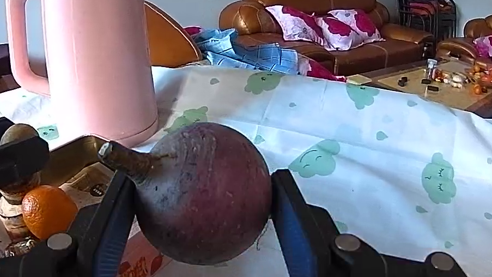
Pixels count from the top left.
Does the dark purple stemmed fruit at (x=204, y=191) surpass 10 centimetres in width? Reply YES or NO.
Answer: NO
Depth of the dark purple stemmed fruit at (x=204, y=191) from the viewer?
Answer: 9.4 centimetres
